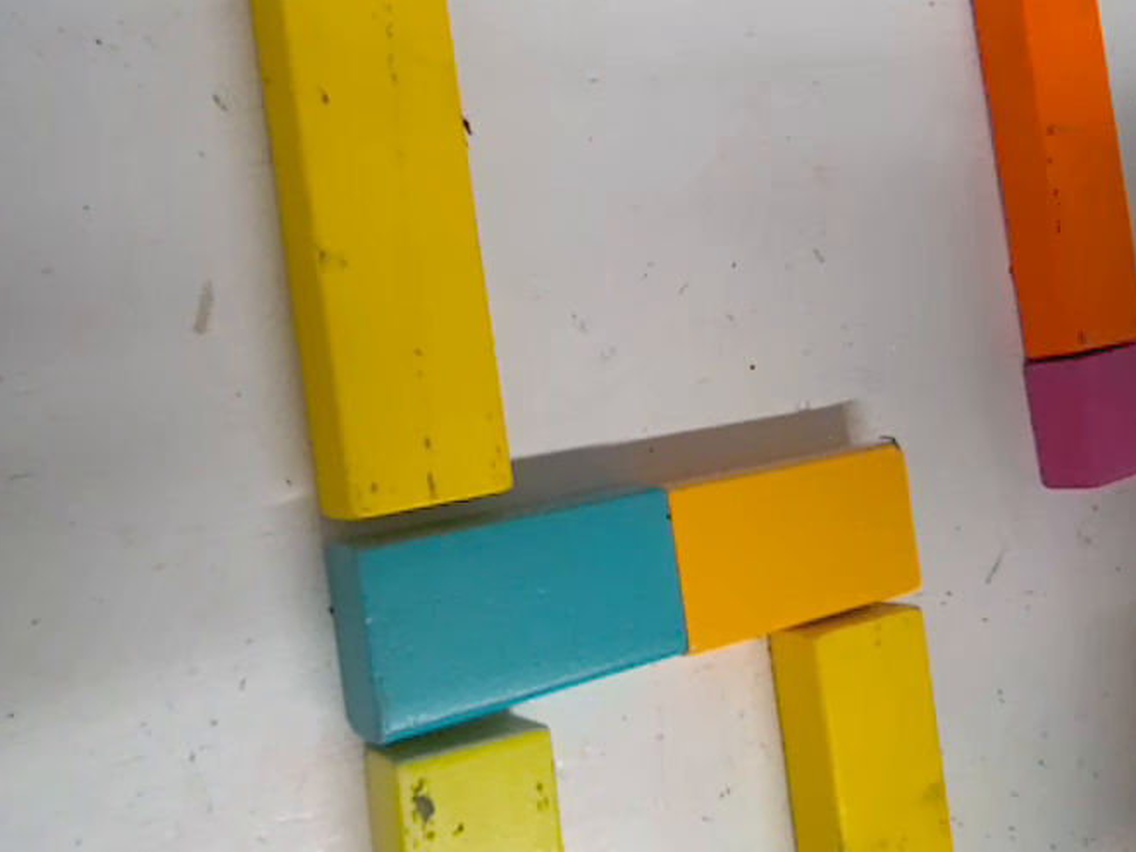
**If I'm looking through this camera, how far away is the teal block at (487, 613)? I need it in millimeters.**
189 mm

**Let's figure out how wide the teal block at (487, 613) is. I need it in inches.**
1.2 in

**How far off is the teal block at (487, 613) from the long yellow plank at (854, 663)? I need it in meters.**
0.082 m

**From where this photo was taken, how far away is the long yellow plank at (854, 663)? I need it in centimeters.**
22.8 cm

